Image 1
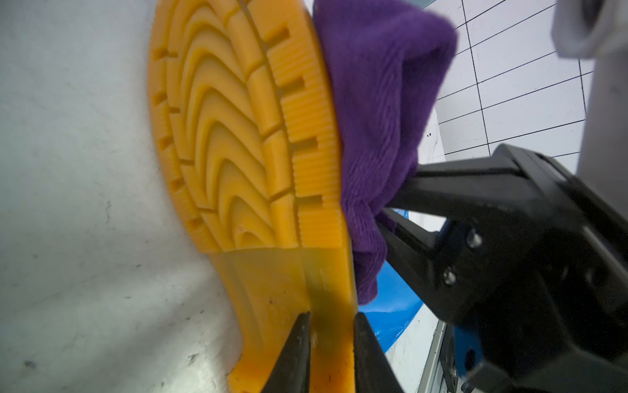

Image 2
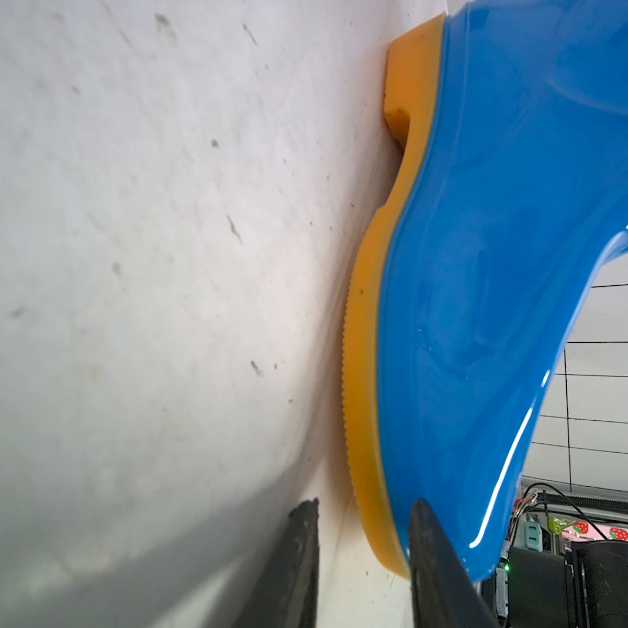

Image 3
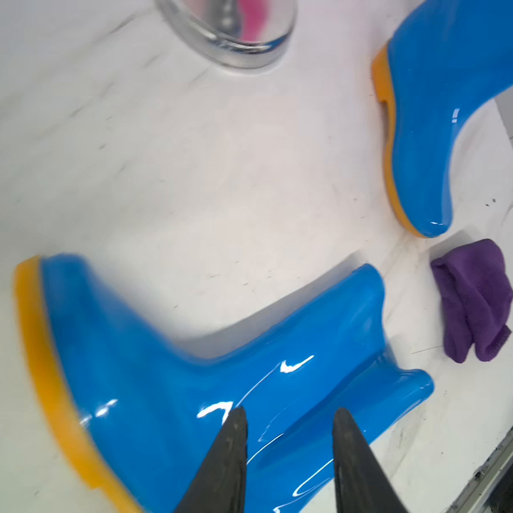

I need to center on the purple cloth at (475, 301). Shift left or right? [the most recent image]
Right

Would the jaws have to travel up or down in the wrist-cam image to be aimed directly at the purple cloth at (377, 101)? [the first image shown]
Up

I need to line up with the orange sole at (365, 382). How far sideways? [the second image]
Right by 0.4 cm

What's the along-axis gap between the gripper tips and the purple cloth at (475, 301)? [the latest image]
21.4 cm

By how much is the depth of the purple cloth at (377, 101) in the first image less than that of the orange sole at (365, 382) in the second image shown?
3.6 cm

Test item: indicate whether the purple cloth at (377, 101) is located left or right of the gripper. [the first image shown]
Right

